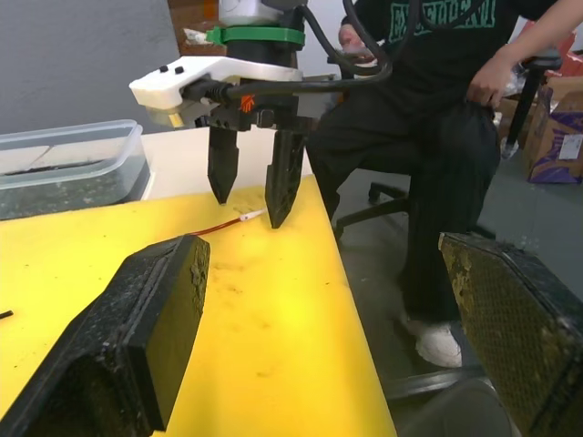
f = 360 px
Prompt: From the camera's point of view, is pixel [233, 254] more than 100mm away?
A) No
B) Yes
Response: B) Yes

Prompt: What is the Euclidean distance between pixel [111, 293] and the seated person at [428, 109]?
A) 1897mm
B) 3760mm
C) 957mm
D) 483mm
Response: C) 957mm

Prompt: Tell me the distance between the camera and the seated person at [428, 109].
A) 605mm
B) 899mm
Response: B) 899mm

